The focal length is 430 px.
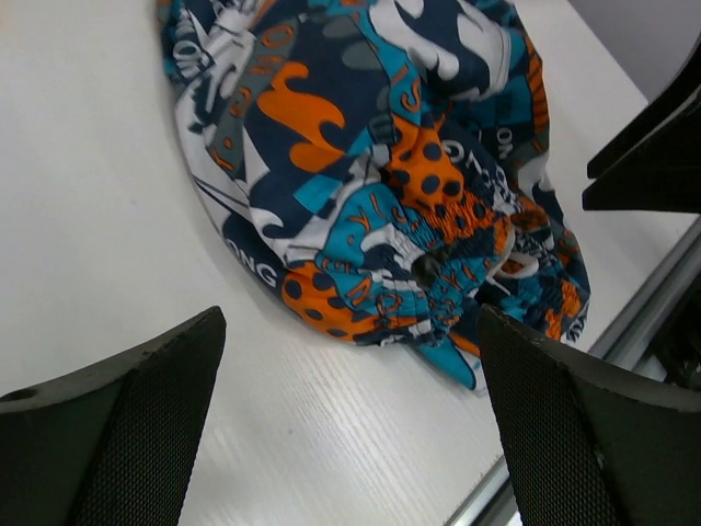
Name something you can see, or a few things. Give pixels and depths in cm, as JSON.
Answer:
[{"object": "bunched waistband", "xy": [438, 290], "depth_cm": 29.6}]

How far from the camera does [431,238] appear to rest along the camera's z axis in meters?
0.292

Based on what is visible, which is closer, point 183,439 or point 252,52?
point 183,439

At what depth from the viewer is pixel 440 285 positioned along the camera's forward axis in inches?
11.77

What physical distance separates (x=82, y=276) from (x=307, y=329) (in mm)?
126

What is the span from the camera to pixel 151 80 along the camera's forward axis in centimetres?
28.9

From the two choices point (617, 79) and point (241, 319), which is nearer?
point (241, 319)

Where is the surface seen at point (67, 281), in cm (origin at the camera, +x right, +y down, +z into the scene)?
(-14.9, 0.8, 22.2)

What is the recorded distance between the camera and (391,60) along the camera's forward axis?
232 millimetres

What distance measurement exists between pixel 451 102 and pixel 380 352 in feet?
0.547

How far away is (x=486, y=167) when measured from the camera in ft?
0.938

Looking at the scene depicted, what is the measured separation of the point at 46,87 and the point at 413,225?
0.241 metres

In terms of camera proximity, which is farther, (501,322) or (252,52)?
(252,52)

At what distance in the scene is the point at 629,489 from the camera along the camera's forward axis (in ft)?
0.228

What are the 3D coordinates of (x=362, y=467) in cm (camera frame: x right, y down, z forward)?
(0.6, 11.7, 24.6)

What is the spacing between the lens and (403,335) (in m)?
0.261

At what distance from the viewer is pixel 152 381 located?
3.87 inches

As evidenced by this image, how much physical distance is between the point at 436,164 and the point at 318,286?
10.2cm
